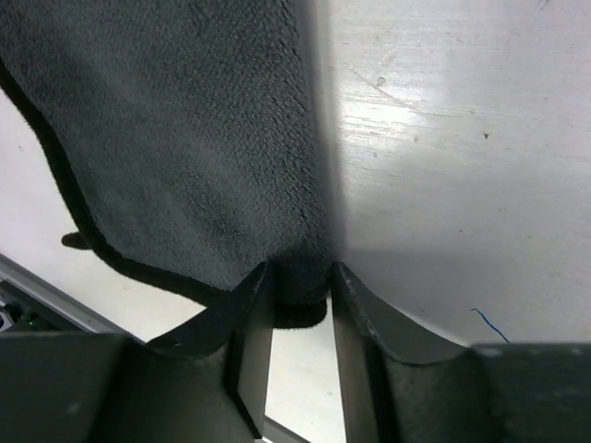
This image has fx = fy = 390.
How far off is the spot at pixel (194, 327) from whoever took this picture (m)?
That's 0.084 metres.
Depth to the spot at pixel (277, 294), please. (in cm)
I'd say 15.9 centimetres.
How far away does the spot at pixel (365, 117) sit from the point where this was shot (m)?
0.117 metres or so.
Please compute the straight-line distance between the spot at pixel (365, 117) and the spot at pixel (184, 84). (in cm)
The distance is about 6.4 centimetres.
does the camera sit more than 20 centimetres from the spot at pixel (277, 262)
No.
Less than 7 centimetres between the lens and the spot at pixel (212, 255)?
No.
